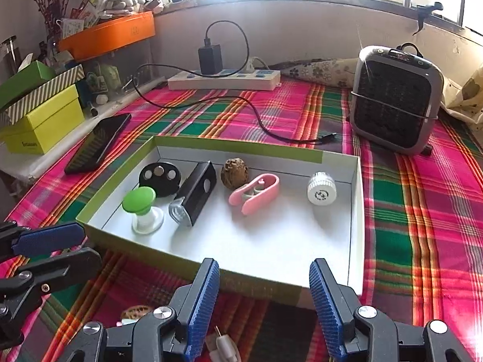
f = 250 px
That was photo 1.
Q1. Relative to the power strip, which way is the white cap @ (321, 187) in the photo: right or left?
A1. Right.

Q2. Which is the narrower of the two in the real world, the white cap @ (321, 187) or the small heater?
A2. The white cap.

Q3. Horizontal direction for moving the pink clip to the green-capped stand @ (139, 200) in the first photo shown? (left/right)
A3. Left.

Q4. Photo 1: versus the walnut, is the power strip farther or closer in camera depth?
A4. Farther.

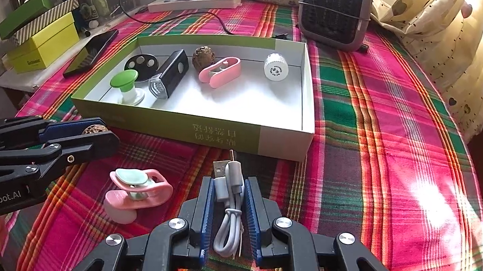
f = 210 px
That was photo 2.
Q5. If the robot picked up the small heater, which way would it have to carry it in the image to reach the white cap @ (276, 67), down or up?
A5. Down.

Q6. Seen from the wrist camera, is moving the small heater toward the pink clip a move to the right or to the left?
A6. Left.

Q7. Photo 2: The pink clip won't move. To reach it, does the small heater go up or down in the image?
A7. Down.

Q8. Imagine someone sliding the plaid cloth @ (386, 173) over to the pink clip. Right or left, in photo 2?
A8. Left.

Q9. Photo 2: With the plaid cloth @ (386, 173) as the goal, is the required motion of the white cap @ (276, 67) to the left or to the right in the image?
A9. Right.

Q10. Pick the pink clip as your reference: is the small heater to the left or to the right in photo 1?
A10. Right.

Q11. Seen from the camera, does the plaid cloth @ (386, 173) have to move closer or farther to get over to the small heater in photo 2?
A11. Farther.

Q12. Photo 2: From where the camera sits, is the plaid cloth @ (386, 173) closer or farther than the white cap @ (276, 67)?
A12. Closer.

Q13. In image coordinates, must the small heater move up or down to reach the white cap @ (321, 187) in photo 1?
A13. Down.

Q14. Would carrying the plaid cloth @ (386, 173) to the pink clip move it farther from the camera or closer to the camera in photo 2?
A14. Farther.

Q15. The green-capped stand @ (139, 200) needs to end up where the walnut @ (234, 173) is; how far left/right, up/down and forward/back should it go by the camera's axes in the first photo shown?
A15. 8.2 cm to the right, 2.6 cm up and 3.5 cm forward.

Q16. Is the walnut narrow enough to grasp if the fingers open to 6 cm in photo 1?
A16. Yes.

